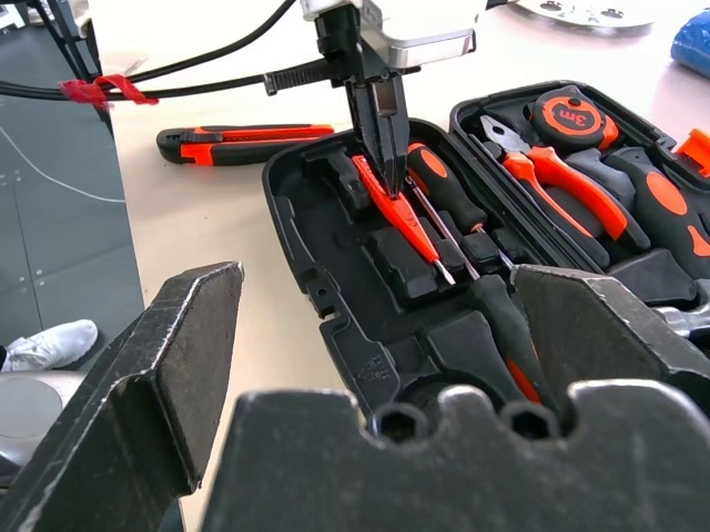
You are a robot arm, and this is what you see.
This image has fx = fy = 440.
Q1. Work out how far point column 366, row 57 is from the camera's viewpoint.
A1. 225 millimeters

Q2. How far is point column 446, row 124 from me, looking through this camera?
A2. 380 millimeters

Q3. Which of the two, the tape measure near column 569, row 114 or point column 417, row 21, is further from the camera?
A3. the tape measure near column 569, row 114

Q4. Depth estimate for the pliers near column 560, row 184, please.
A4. 297 millimeters

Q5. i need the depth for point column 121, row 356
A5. 62 millimeters

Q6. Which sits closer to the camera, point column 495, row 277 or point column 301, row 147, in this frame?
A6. point column 495, row 277

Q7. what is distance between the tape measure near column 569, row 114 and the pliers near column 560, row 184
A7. 74 millimeters

